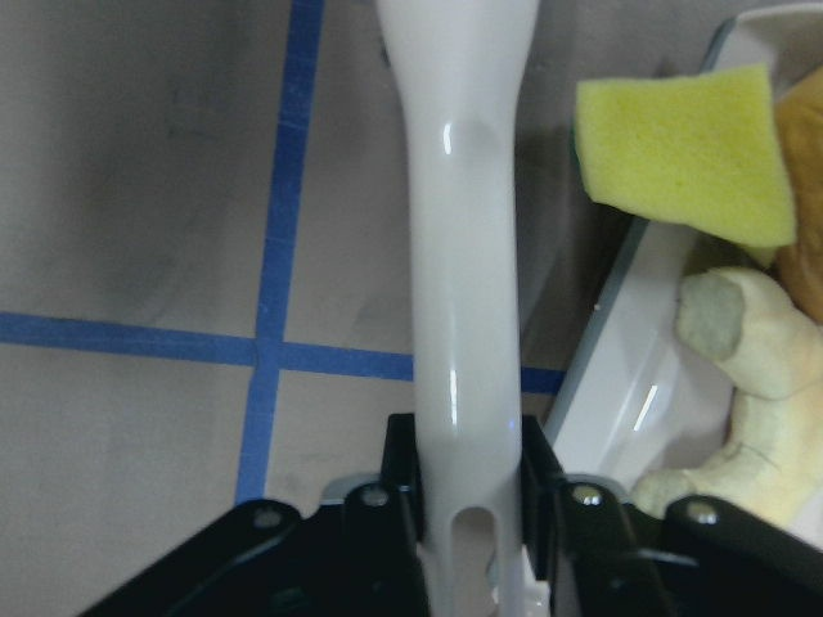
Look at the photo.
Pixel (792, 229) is 2.3in above the table.
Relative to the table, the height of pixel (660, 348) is 0.8in.
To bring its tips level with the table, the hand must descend 2.5in.
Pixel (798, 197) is 2.3in above the table.
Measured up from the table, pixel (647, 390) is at 0.7in.
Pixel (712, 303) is 1.3in above the table.
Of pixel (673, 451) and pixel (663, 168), pixel (673, 451) is lower.
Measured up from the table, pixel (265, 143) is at 0.0in.
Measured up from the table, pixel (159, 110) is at 0.0in.
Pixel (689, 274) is 0.8in above the table.
